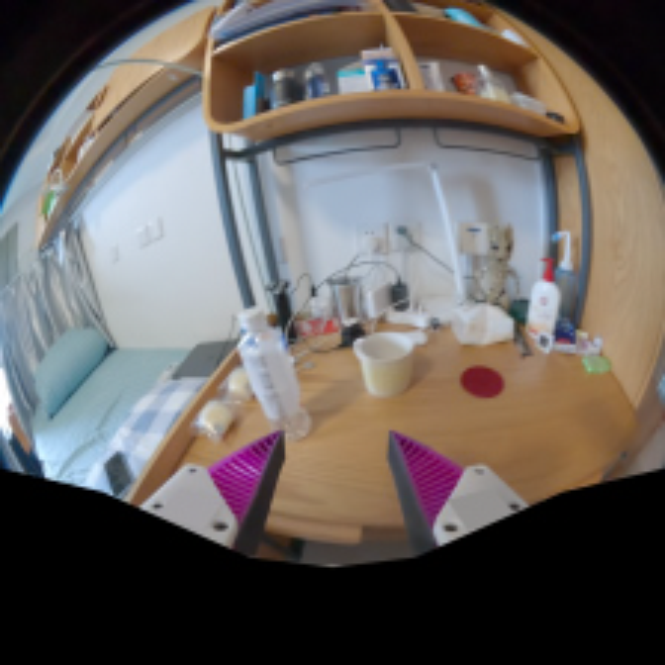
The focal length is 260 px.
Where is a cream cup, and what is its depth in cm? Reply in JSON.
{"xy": [387, 363], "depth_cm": 43.2}
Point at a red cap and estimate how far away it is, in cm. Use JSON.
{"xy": [547, 274], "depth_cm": 45.8}
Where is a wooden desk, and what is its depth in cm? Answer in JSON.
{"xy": [357, 440], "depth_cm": 38.7}
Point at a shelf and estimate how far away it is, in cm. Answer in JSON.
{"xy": [381, 114], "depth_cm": 37.2}
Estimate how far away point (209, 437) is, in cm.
42.1
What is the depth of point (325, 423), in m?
0.430
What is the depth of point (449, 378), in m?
0.474
